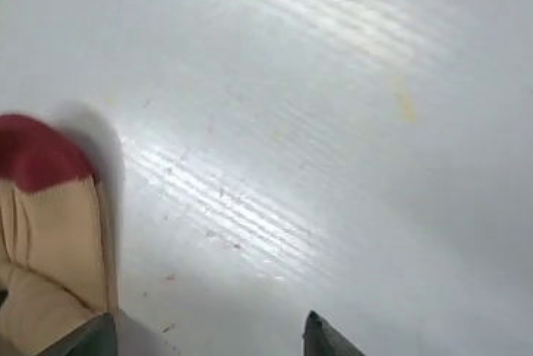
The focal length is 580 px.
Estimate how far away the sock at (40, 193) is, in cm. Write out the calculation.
Real size ≈ 9.2 cm
Endpoints: (18, 115), (68, 291)
Apparent size = √((68 − 18)² + (291 − 115)²) = 183 px
Depth = focal length × real size ÷ apparent size = 580 × 9.2 ÷ 183 = 29.2 cm
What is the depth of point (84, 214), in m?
0.285
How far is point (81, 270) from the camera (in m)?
0.296
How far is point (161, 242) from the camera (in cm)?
28.7
